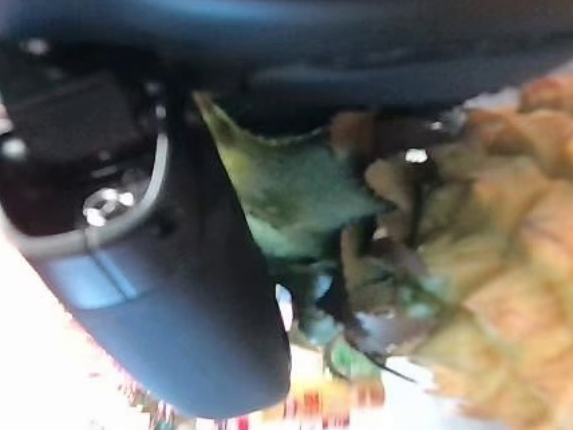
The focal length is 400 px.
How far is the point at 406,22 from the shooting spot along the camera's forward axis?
0.169ft

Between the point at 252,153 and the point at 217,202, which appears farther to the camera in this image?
the point at 252,153

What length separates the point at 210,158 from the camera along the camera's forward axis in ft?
0.21

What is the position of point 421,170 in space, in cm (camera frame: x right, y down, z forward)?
(3.1, -1.0, 9.5)

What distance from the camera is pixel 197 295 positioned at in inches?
2.60

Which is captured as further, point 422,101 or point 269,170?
point 269,170

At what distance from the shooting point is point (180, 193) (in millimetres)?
58

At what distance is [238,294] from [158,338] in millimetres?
16

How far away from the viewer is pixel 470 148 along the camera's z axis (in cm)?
9.5

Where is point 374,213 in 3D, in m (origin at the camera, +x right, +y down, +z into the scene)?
(0.020, 0.000, 0.095)

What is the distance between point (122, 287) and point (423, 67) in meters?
0.05

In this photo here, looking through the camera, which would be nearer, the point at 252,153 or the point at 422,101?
the point at 422,101

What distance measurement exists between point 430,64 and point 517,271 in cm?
4.8

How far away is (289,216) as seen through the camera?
9.7cm

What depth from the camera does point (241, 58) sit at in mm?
56

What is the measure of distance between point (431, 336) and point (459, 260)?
2.0cm

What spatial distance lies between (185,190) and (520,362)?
8.0cm

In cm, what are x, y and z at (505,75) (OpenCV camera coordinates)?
(3.3, -2.1, 6.4)

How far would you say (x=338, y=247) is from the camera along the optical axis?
0.10 meters

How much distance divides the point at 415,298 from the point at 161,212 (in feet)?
0.21

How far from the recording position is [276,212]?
9.6cm
